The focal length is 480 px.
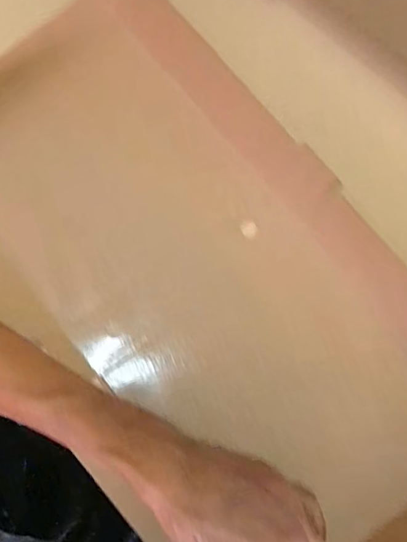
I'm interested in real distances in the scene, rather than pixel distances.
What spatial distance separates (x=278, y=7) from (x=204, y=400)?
0.377 meters

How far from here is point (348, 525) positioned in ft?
1.339

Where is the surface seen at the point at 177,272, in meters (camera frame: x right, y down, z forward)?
(-0.031, 0.003, 0.457)

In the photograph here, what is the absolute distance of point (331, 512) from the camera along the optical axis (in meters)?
0.415

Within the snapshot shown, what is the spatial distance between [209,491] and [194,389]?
0.157 m

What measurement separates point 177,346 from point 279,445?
12.5 centimetres

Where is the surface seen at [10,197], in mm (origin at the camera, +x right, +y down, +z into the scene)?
(-186, -69, 430)

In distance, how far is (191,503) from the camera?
27.9cm

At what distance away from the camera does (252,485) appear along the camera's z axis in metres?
0.303

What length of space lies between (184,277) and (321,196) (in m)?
0.132

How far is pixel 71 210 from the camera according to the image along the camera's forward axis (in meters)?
0.445

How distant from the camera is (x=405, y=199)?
0.486 meters

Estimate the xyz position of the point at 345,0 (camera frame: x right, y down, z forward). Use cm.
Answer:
(14.1, -29.6, 60.8)

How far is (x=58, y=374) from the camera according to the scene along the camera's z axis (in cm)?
28.8

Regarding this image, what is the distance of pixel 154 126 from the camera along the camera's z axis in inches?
17.90

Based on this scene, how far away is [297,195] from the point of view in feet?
1.427
